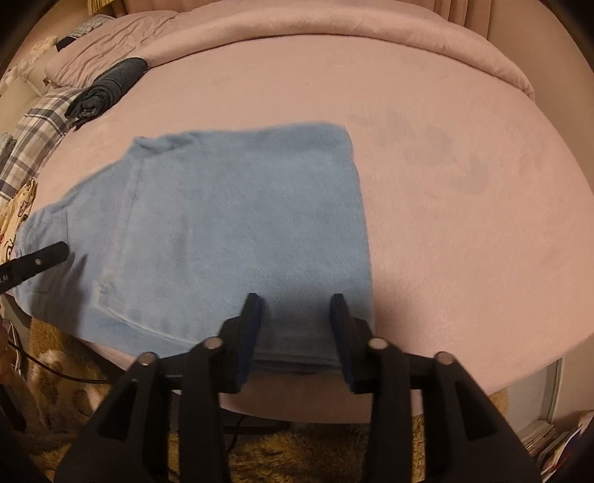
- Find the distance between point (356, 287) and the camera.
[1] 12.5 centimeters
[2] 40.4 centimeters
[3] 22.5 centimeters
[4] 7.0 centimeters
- [1] 12.5 centimeters
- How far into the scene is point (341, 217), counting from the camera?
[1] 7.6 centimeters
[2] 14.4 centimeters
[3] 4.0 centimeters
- [2] 14.4 centimeters
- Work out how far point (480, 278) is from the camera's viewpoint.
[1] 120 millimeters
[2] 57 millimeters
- [1] 120 millimeters
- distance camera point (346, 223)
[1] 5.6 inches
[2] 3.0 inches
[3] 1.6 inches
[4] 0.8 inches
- [1] 5.6 inches
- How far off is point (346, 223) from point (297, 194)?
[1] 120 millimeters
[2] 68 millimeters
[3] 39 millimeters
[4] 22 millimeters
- [3] 39 millimeters
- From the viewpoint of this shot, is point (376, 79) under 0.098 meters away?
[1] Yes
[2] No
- [2] No
